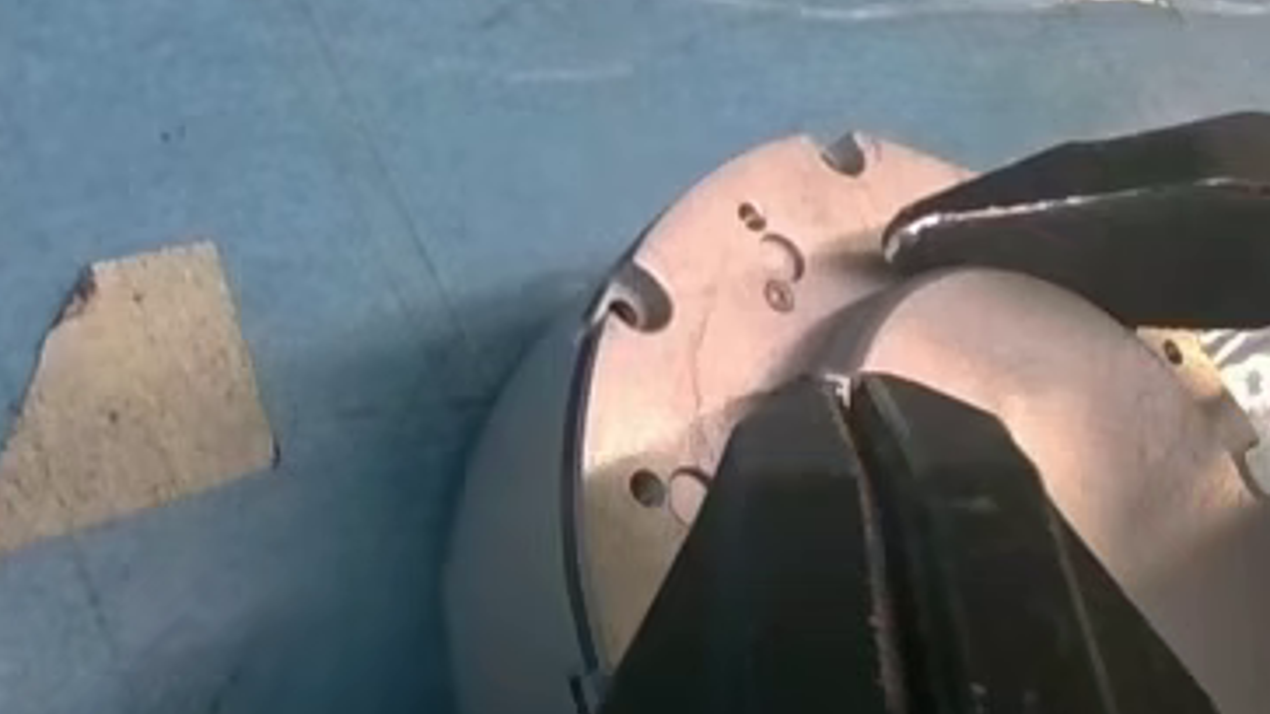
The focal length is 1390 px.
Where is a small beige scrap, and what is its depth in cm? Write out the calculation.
Location: (141, 407)
Edge pixels: (59, 320), (121, 513)
Size in pixels = √((121 - 59)² + (513 - 320)²) = 203 px
Physical size ≈ 1.9 cm
Depth = focal length × physical size / size in pixels = 1390 × 1.9 / 203 = 13.0 cm
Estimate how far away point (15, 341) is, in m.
0.122
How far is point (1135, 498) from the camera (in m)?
0.130
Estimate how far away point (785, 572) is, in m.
0.073
